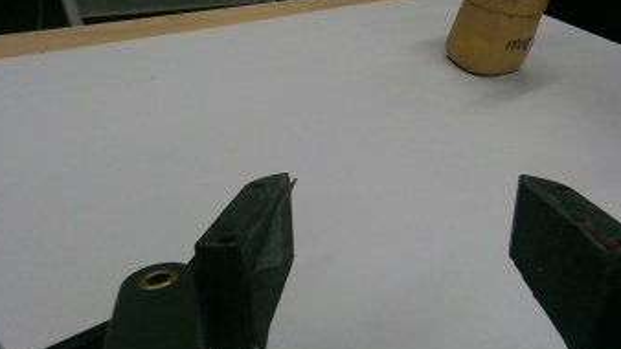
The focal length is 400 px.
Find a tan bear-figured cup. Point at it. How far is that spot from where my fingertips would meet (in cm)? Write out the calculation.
Where the fingertips would meet: at (398, 212), depth: about 11.4 cm
Tan bear-figured cup: at (489, 43), depth: about 36.9 cm
Ahead = object depth - fingertip depth = 36.9 - 11.4 = 25.5 cm
Right of the fingertips: about 10.7 cm
Down from the fingertips: about -14.0 cm
Total distance = sqrt(ahead^2 + right^2 + down^2) = sqrt(25.5^2 + 10.7^2 + (-14.0)^2) = 31.0 cm
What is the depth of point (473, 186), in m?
0.27
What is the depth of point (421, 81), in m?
0.37
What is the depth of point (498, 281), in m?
0.21
